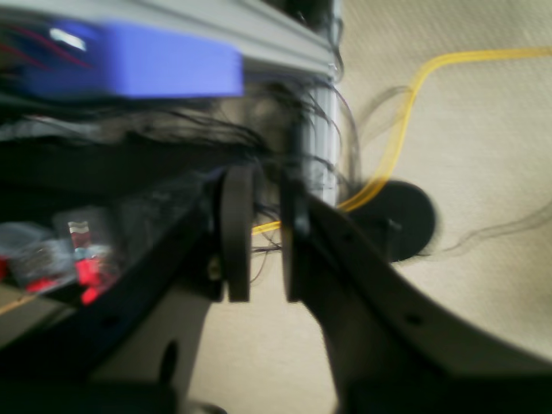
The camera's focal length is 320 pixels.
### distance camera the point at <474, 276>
roughly 0.331 m

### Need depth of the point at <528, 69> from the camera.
roughly 0.270 m

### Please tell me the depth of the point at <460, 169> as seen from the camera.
roughly 0.306 m

